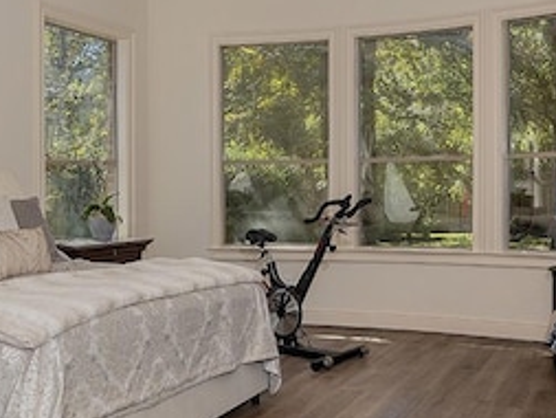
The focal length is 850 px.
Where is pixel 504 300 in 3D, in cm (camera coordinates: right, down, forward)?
(157, 64, 645)

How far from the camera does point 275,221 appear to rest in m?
7.06

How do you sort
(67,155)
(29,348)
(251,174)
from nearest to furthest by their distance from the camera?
(29,348) → (67,155) → (251,174)

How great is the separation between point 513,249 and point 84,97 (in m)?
3.28

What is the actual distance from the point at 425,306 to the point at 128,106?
2.73m

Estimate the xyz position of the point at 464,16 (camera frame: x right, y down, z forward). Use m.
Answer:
(1.32, -1.40, 6.50)

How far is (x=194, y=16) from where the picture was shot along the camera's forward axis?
23.0 feet

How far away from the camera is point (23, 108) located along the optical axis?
5349mm

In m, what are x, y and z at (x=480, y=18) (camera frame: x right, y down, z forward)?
(1.41, -1.36, 6.45)

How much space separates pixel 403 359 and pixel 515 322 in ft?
3.83

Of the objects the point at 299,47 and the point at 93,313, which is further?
the point at 299,47

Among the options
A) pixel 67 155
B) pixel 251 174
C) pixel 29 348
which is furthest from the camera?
pixel 251 174

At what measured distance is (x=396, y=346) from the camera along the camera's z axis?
608 cm

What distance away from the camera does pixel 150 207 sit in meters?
7.11

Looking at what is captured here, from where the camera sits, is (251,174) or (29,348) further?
(251,174)

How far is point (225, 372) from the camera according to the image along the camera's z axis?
12.7ft

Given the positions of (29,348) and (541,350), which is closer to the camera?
(29,348)

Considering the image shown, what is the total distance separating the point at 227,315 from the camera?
3881mm

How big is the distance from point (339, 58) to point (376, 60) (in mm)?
286

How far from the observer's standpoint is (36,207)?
14.6 ft

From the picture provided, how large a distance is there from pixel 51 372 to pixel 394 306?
451cm

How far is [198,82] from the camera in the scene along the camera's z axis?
7.03 m

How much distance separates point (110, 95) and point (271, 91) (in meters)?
1.31
